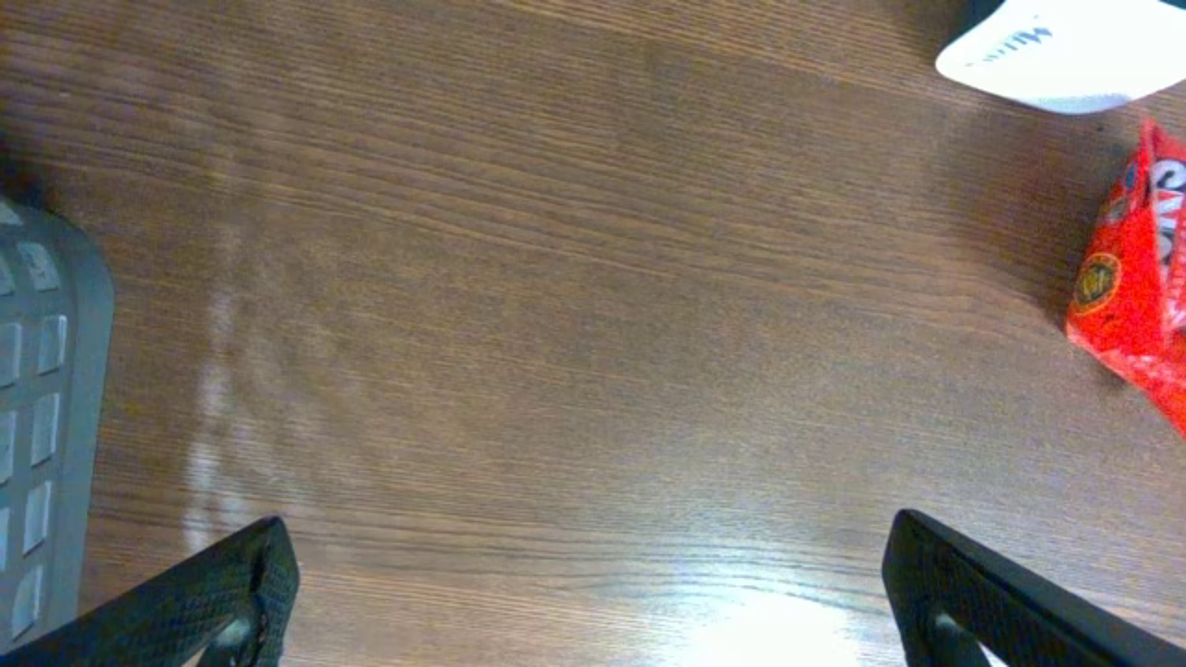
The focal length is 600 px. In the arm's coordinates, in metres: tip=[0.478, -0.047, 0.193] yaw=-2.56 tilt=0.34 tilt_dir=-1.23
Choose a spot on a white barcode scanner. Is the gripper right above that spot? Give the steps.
White barcode scanner: pixel (1072, 56)
Spot straight below the gripper: (558, 352)
Error right in the image ≈ 0.212 m
Error up in the image ≈ 0.133 m
Image right, in the arm's axes = (cos(yaw), sin(yaw)) = (cos(-2.56), sin(-2.56)) = (-0.836, -0.549)
Image up, in the arm's axes = (-sin(yaw), cos(yaw)) = (0.549, -0.836)
Move = error right × image right + error up × image up = 0.212 × (-0.836, -0.549) + 0.133 × (0.549, -0.836) = (-0.104, -0.228) m
New position = tip + move = (0.478, -0.047) + (-0.104, -0.228) = (0.374, -0.275) m
Length of the move = √((-0.104)² + (-0.228)²) = 0.251 m
Lined up (within 0.02 m)? 0.251 ≥ 0.02, so no
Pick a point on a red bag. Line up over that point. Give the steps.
Red bag: pixel (1125, 317)
Spot straight below the gripper: (558, 352)
Error right in the image ≈ 0.269 m
Error up in the image ≈ 0.022 m
Image right, in the arm's axes = (cos(yaw), sin(yaw)) = (cos(-2.56), sin(-2.56)) = (-0.836, -0.549)
Image up, in the arm's axes = (-sin(yaw), cos(yaw)) = (0.549, -0.836)
Move = error right × image right + error up × image up = 0.269 × (-0.836, -0.549) + 0.022 × (0.549, -0.836) = (-0.213, -0.166) m
New position = tip + move = (0.478, -0.047) + (-0.213, -0.166) = (0.265, -0.213) m
Length of the move = √((-0.213)² + (-0.166)²) = 0.270 m
Lined up already (within 0.02 m)? 0.270 ≥ 0.02, so no
